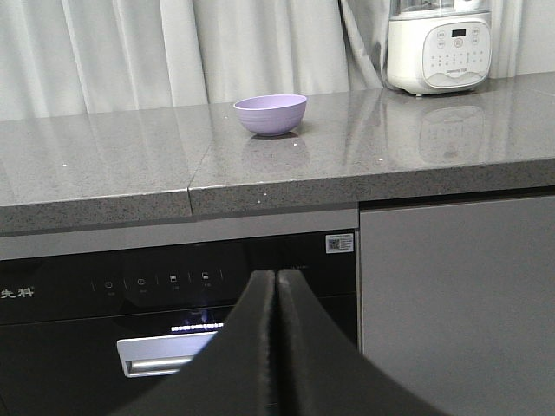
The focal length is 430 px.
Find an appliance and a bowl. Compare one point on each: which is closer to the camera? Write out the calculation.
Appliance: pixel (440, 38), depth: about 90.1 cm
Bowl: pixel (264, 114), depth: about 72.8 cm
Compare the depths: 72.8 < 90.1
Closer to the camera: bowl
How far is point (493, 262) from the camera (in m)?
0.628
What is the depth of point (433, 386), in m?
0.722
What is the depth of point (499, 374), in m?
0.714
